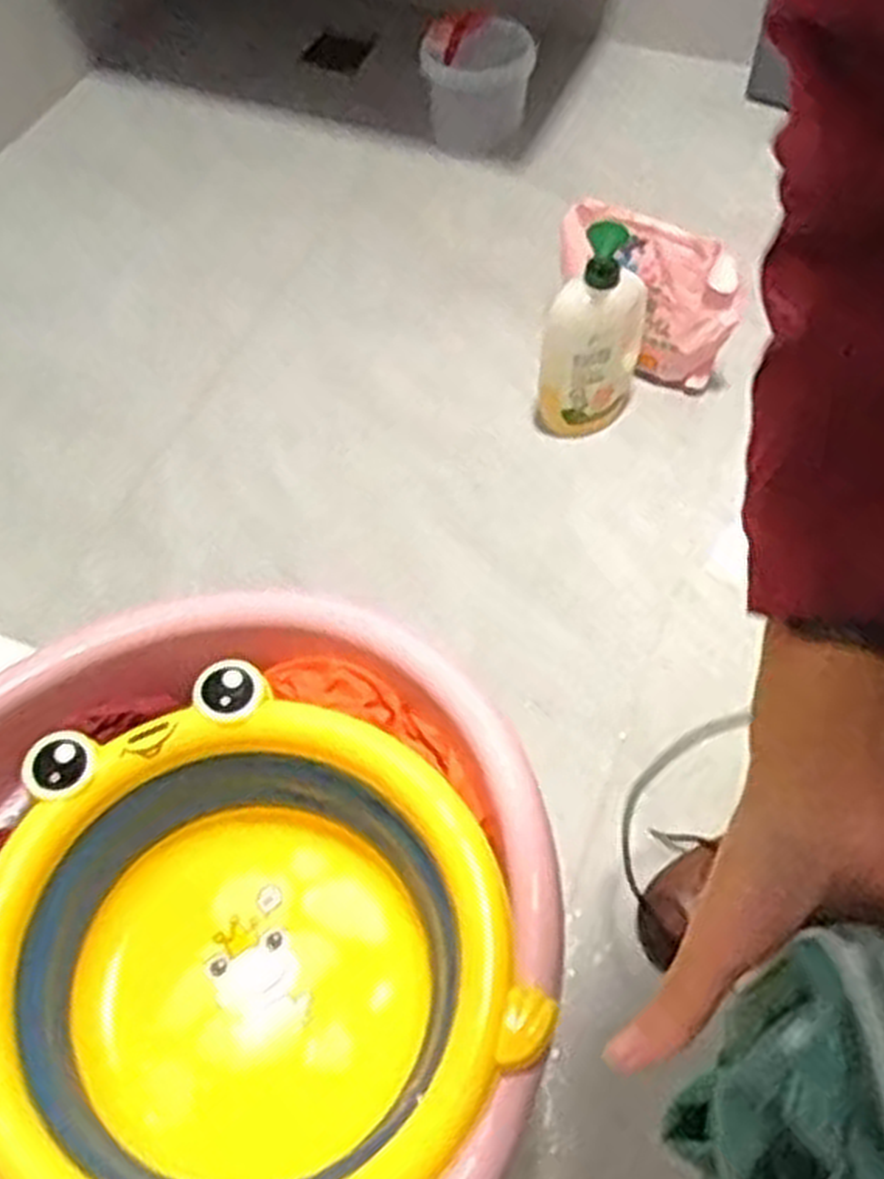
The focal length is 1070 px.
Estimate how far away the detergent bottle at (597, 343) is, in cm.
114.3
